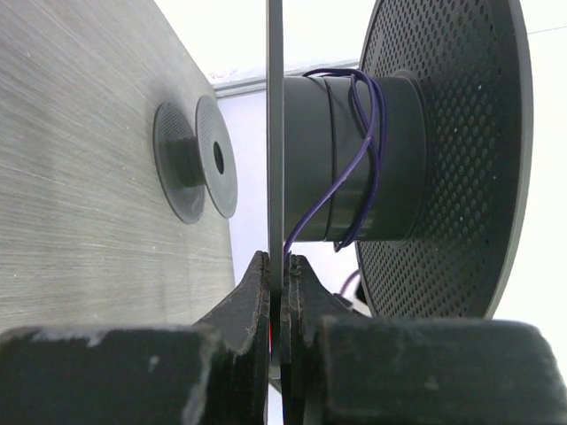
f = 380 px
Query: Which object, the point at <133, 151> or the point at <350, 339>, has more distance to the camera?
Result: the point at <133, 151>
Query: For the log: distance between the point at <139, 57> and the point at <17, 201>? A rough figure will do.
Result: 326 mm
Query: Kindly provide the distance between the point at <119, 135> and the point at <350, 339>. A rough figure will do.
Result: 473 mm
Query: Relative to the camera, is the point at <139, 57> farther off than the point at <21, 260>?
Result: yep
